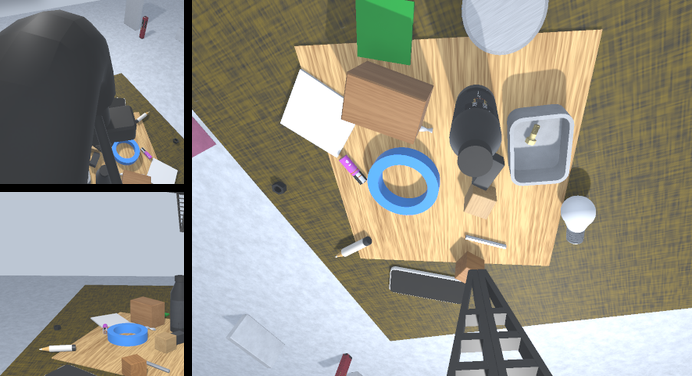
The distance between the lens and the tray at pixel (546, 148) is 39 cm.
Along the camera's viewing axis, the tile at pixel (385, 29) is 32 cm out.
Depth-wise, the cube at pixel (479, 201) exceeds the can at pixel (503, 24) by 12 cm.
For the spot at (550, 100) versus the block at pixel (385, 101), the deeper object is the spot at (550, 100).
As far as I can tell, the bottle at pixel (474, 130) is 25 cm from the camera.
In this image, the depth of the bolt at pixel (533, 135) is roughly 37 cm.
